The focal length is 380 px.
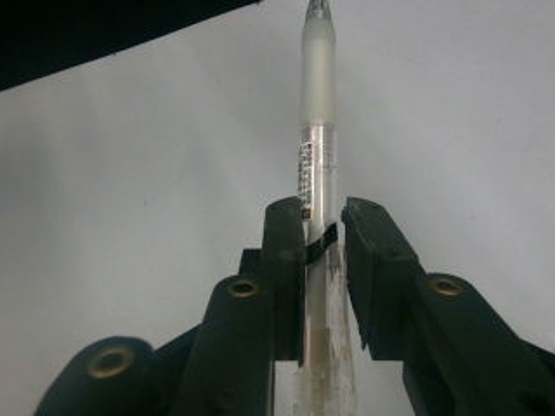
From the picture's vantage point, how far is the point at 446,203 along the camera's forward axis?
8.20 inches

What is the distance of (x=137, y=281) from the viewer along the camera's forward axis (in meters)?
0.204

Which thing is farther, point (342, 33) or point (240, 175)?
point (342, 33)

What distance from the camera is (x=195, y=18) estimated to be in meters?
0.325

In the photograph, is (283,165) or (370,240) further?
(283,165)

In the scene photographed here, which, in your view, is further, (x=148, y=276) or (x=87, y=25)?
(x=87, y=25)

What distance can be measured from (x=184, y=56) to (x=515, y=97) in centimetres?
24.1

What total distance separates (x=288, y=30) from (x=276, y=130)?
0.106m

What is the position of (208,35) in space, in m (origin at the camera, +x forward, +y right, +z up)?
(0.308, -0.056, 0.141)

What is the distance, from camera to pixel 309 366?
0.079 metres

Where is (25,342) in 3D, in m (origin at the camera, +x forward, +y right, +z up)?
(0.193, -0.127, -0.068)

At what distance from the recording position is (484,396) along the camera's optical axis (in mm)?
45

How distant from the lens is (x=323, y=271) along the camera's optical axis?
8.8 cm

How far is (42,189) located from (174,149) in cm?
8.6

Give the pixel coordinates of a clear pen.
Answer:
(319,174)

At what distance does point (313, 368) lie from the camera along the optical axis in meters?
0.079

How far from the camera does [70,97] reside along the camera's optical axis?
0.285 m

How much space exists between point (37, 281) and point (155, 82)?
160mm
